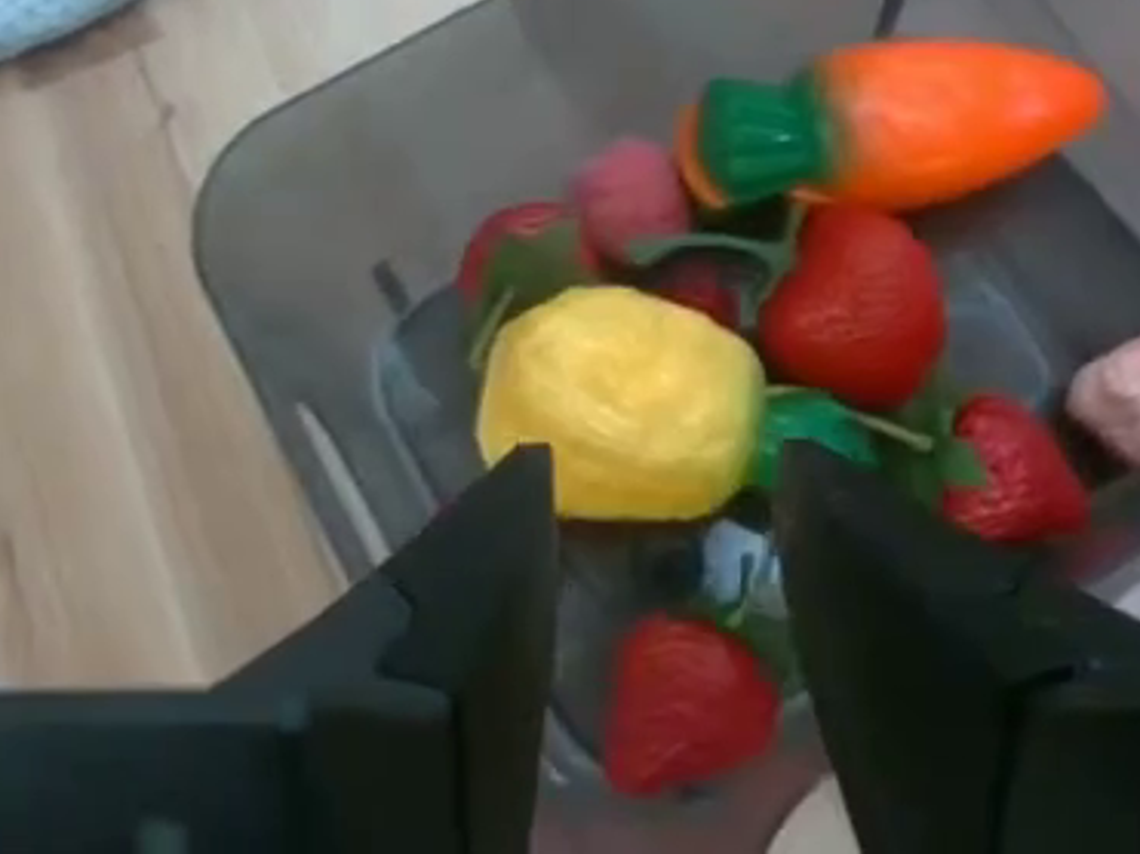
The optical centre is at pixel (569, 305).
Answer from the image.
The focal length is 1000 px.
Prompt: Give the 3D coordinates of the orange carrot relative to the camera origin, in cm, with the axis convention x right, y down, z forward.
Response: (7.3, -4.2, 21.6)

Prompt: Give the 3D coordinates of the yellow lemon relative to the camera origin, in cm, with the axis convention x right, y down, z forward.
Response: (0.8, 1.7, 18.7)

